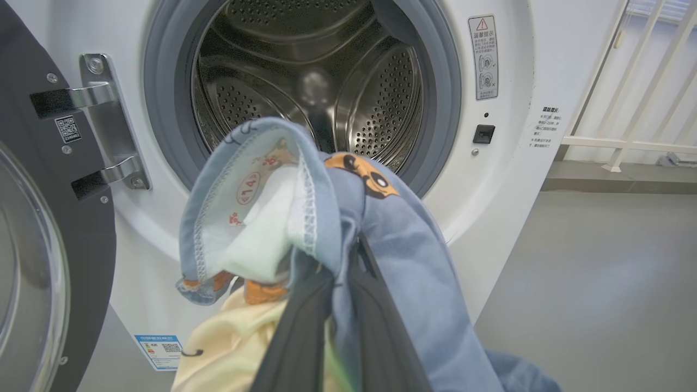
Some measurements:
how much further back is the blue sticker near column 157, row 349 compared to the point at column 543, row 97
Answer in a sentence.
The depth gap between the point at column 543, row 97 and the farther blue sticker near column 157, row 349 is 14.9 centimeters.
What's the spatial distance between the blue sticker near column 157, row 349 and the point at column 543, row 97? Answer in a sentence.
The straight-line distance between the blue sticker near column 157, row 349 and the point at column 543, row 97 is 65.0 centimeters.
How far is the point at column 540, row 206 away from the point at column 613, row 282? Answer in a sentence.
A straight line from the point at column 540, row 206 to the point at column 613, row 282 would be 36.3 centimeters long.
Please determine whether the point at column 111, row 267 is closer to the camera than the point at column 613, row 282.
yes
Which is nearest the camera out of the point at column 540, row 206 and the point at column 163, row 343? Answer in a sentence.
For the point at column 540, row 206 versus the point at column 163, row 343, closer to the camera is the point at column 163, row 343.
